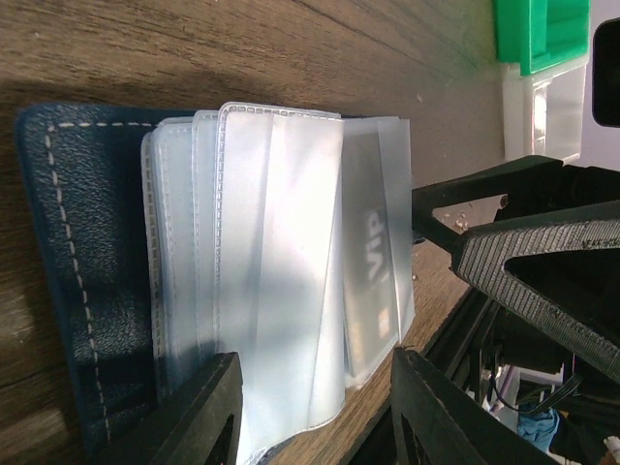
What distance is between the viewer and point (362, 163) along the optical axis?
133 millimetres

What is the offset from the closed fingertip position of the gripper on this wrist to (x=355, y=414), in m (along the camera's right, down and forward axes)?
(0.018, 0.046, 0.076)

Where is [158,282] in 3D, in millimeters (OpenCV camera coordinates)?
(-32, 10, 79)

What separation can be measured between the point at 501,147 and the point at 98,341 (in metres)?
0.48

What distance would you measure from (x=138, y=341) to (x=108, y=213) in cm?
2.7

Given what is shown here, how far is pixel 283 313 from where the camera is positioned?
102mm

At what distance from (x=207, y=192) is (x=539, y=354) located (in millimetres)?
422

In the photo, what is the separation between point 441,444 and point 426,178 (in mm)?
195

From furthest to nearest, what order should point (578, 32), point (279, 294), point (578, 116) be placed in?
1. point (578, 116)
2. point (578, 32)
3. point (279, 294)

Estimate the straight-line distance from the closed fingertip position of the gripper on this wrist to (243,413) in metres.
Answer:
0.02

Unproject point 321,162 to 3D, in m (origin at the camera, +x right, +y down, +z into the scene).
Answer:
(0.002, -0.019, 0.101)

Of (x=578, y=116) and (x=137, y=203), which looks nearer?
(x=137, y=203)

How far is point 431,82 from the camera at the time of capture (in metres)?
0.23

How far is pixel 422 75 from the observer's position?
22.2 centimetres

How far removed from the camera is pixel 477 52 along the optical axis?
13.05 inches

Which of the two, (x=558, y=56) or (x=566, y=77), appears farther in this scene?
(x=566, y=77)

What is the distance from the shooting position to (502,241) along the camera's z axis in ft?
0.38

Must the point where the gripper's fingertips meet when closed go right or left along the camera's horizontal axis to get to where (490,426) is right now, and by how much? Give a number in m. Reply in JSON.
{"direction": "right", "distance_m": 0.026}

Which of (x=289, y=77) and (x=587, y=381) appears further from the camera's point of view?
(x=587, y=381)

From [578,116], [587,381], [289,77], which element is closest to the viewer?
[289,77]

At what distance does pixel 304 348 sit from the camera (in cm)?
11.0

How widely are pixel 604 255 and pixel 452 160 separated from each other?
14.9cm

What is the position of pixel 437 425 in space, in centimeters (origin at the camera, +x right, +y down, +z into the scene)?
(2.1, 3.2, 6.3)

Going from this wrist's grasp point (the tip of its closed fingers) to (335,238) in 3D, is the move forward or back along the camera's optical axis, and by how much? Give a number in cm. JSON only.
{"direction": "forward", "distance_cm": 1.8}

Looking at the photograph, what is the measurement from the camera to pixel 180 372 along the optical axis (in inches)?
3.28

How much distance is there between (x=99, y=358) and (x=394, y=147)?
12.3 centimetres

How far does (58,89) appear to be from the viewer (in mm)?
67
